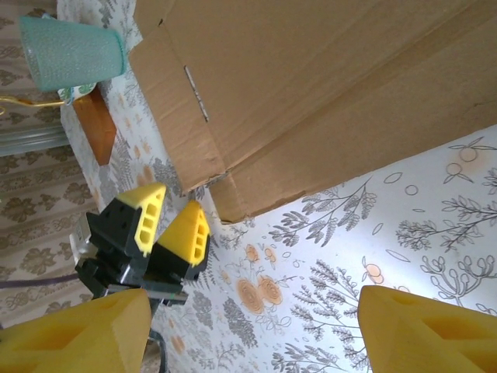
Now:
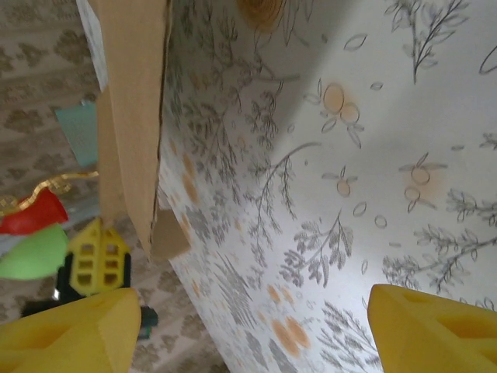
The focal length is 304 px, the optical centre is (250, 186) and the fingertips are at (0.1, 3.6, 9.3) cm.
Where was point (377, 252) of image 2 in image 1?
[397, 217]
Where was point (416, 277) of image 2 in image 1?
[430, 239]
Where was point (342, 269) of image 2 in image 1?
[350, 230]
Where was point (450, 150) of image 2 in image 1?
out of view
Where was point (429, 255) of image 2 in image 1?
[449, 220]
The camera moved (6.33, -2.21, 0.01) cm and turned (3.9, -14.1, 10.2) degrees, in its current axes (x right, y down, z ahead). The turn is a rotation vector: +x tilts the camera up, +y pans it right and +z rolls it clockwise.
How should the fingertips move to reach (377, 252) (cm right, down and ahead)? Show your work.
Same point in image 1: (397, 217)
Lens distortion: small
Without the rotation = (397, 217) rotated by (-3.9, 14.1, -10.2) degrees = (512, 206)
Disparity in x = 512 - 377 = 135 px
Pixels from centre = 512 - 250 = 262 px
Depth = (focal length · move right - pixels from centre · move ahead) / disparity = (304 · 6.33 - 262 · 0.01) / 135 = (1924.32 - 2.62) / 135 = 1921.7 / 135 = 14.2 cm
Right of the camera = (x - centre x) · depth / focal length = (377 - 250) · 14.2 / 304 = 5.9 cm
Down from the camera = (y - centre y) · depth / focal length = (252 - 186) · 14.2 / 304 = 3.1 cm
From the fingertips = (right, down, depth) - fingertips = (5.9, 3.1, 14.2) - (0.1, 3.6, 9.3) = (5.8, -0.5, 4.9) cm
Between the fingers? no
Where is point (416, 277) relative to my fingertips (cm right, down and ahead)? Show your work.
Same point in image 1: (430, 239)
Lens distortion: small
Without the rotation = (430, 239) rotated by (-3.9, 14.1, -10.2) degrees = (565, 226)
Disparity in x = 565 - 416 = 149 px
Pixels from centre = 565 - 250 = 315 px
Depth = (focal length · move right - pixels from centre · move ahead) / disparity = (304 · 6.33 - 315 · 0.01) / 149 = (1924.32 - 3.15) / 149 = 1921.17 / 149 = 12.9 cm
Right of the camera = (x - centre x) · depth / focal length = (416 - 250) · 12.9 / 304 = 7.0 cm
Down from the camera = (y - centre y) · depth / focal length = (277 - 186) · 12.9 / 304 = 3.9 cm
From the fingertips = (right, down, depth) - fingertips = (7.0, 3.9, 12.9) - (0.1, 3.6, 9.3) = (6.9, 0.3, 3.6) cm
Between the fingers? no
